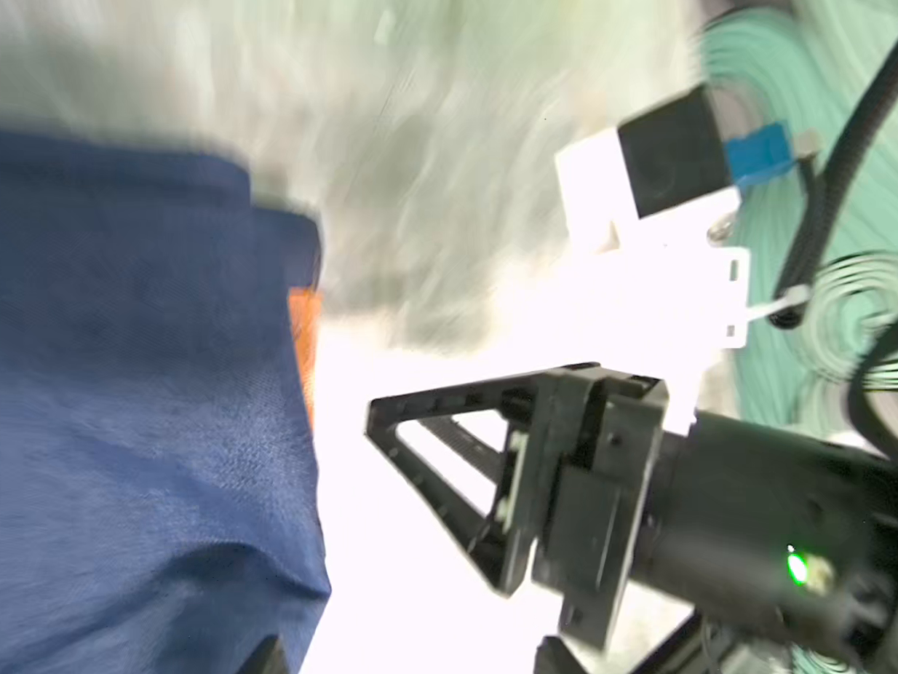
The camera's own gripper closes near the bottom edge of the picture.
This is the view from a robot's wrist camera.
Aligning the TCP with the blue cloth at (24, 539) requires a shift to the left.
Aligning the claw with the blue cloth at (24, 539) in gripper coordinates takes 14.2cm to the left and 4.5cm down.
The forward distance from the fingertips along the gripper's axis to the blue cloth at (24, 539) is 7.9cm.
